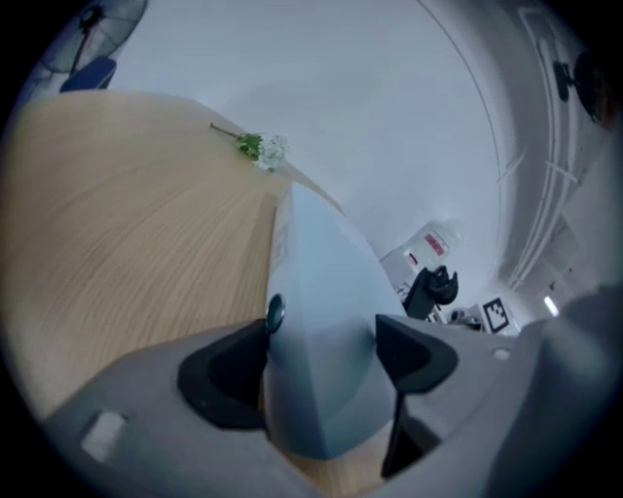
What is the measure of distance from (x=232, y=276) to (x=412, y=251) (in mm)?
1235

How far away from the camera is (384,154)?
26.39 inches

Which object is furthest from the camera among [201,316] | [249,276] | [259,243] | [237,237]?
[259,243]

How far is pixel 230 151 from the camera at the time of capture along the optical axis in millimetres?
302

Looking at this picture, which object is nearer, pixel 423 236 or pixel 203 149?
pixel 203 149

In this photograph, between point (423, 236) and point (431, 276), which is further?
point (423, 236)

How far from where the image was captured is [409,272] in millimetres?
992

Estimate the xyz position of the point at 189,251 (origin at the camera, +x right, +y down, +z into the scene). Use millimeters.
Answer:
(-118, 4, 111)

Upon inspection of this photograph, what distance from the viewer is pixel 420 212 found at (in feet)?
3.023

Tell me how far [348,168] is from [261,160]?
1.701 feet

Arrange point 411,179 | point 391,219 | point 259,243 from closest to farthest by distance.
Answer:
point 259,243
point 411,179
point 391,219

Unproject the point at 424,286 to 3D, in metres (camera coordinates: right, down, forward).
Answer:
(0.501, 0.183, 0.581)

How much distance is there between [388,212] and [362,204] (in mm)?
207

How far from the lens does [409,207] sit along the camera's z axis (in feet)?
2.916

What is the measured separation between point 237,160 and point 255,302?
33.2cm

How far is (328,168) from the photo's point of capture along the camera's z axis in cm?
70.3

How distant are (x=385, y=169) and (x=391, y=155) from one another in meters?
0.087

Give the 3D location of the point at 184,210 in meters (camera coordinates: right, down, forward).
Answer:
(-0.147, -0.041, 0.128)

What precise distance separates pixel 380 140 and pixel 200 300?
2.948 ft

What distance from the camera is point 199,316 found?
8.8cm

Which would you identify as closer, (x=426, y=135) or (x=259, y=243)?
(x=259, y=243)

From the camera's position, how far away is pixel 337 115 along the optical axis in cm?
54.2

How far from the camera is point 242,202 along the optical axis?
216mm
